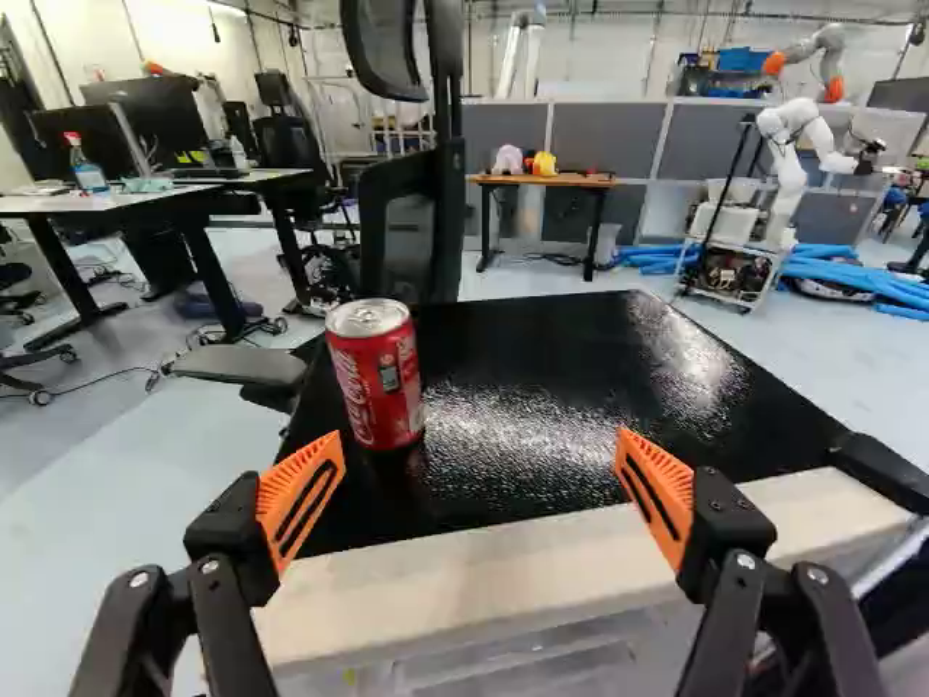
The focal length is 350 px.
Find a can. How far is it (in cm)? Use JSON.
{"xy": [375, 375], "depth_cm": 23.1}
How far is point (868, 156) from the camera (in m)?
1.858
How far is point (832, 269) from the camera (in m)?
2.434
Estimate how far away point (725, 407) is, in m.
0.317
